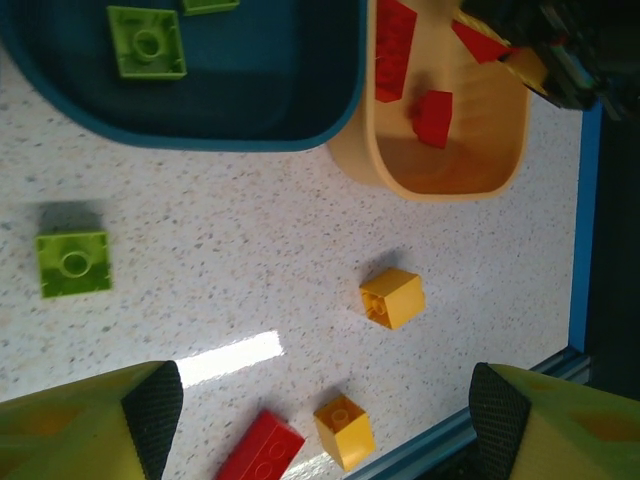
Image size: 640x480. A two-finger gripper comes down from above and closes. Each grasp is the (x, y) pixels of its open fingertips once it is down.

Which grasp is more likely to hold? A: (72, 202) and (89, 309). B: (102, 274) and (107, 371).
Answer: A

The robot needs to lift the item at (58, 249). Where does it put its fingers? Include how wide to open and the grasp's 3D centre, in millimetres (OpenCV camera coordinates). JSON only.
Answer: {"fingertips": [[13, 263], [129, 252]], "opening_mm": 53, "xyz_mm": [-130, 10, 206]}

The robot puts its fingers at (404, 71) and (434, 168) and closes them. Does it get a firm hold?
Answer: No

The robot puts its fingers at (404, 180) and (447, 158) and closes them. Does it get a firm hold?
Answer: No

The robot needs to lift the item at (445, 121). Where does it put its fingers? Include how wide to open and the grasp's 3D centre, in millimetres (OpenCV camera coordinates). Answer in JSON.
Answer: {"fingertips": [[413, 150], [426, 80]], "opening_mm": 59, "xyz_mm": [81, -101, 316]}

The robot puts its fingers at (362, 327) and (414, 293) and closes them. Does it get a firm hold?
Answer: Yes

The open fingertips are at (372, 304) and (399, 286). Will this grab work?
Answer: No

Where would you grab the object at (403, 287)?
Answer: [[351, 328], [419, 265]]

